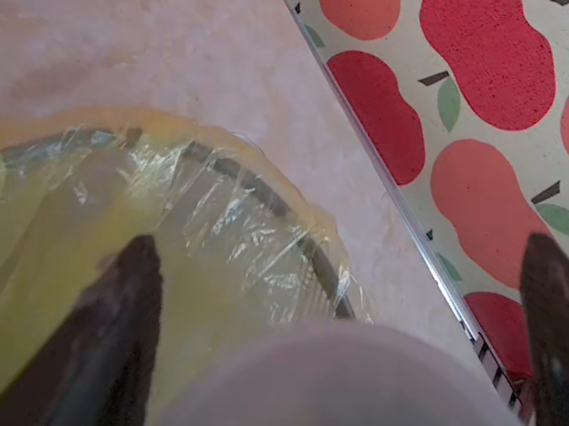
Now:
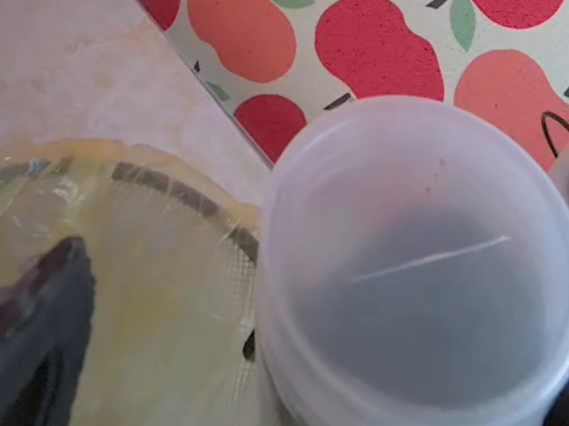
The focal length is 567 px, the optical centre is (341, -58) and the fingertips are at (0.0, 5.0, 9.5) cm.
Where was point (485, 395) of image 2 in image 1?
out of view
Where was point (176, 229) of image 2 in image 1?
[242, 225]
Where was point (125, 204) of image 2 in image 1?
[192, 188]
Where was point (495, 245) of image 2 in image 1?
out of view
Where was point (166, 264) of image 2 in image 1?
[228, 259]
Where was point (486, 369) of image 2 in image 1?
out of view
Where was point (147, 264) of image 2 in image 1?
[208, 255]
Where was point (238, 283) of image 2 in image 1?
[298, 295]
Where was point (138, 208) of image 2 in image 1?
[205, 195]
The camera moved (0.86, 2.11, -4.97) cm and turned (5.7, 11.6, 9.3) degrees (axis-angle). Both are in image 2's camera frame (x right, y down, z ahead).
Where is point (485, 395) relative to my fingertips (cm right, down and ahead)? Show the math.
Match in image 1: out of view, so can't triangulate
Depth by eye ≈ 8.9 cm
Right of the camera ≈ 2.3 cm
Down from the camera ≈ 6.7 cm
Offset = (right, down, depth) - fingertips = (2.3, 6.7, 8.9) - (0.0, 5.0, 9.5) = (2.3, 1.7, -0.6) cm
Between the fingers? maybe
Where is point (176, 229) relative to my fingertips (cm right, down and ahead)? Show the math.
Match in image 1: (242, 225)
Lens distortion: small
Without the rotation = (242, 225) rotated by (-5.7, -11.6, -9.3) degrees = (167, 341)
Parallax in y = 341 - 229 = 112 px
Pixels from centre = 341 - (-58) = 399 px
Depth = (focal length * move down - pixels from centre * move ahead) / parallax = (567 * 2.11 - 399 * (-4.97)) / 112 = (1196.37 - (-1983.03)) / 112 = 3179.4 / 112 = 28.4 cm
Right of the camera ≈ -8.3 cm
Down from the camera ≈ 13.5 cm
Offset = (right, down, depth) - fingertips = (-8.3, 13.5, 28.4) - (0.0, 5.0, 9.5) = (-8.3, 8.5, 18.9) cm
Between the fingers? no
